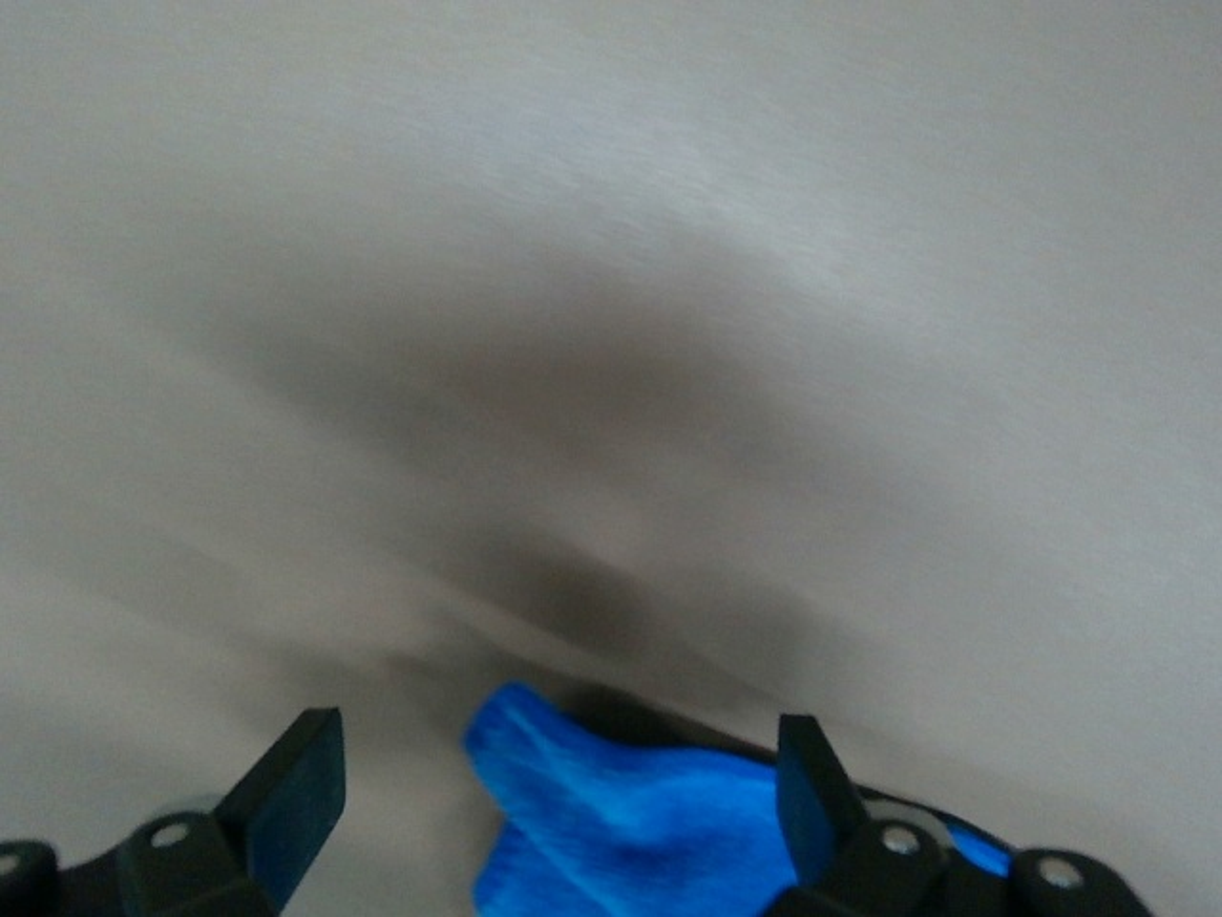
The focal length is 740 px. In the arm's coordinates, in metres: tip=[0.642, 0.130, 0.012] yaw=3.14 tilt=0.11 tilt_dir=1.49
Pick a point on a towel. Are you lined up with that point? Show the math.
Towel: at (631, 812)
Where the gripper would land: (568, 716)
Error right in the image: about 0.014 m
Error up in the image: about -0.023 m
Image right, in the arm's axes = (cos(yaw), sin(yaw)) = (cos(3.14), sin(3.14)) = (-1.000, 0.002)
Image up, in the arm's axes = (-sin(yaw), cos(yaw)) = (-0.002, -1.000)
Move = error right * image right + error up * image up = 0.014 * (-1.000, 0.002) + (-0.023) * (-0.002, -1.000) = (-0.014, 0.023) m
Goal = tip + move = (0.642, 0.130) + (-0.014, 0.023) = (0.628, 0.153) m
Length of the move = sqrt((-0.014)^2 + 0.023^2) = 0.027 m
Lined up (within 0.02 m)? 0.027 >= 0.02, so no
